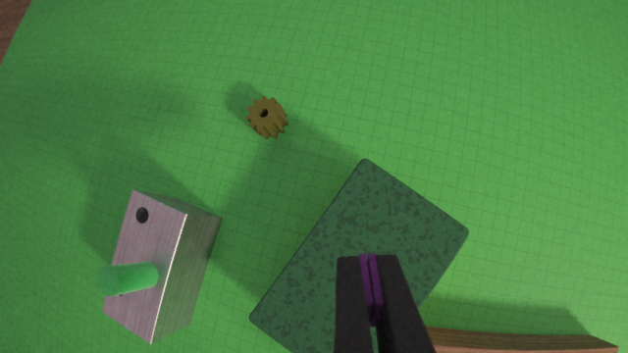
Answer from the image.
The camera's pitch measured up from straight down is 12 deg.
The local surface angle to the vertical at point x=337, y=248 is 90 deg.
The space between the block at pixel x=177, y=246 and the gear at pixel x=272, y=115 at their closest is 6 centimetres.
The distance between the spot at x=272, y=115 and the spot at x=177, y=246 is 9 centimetres.
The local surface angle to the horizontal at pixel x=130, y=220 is 1 deg.
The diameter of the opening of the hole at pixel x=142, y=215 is 1 centimetre.
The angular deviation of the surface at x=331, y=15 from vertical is 90 deg.
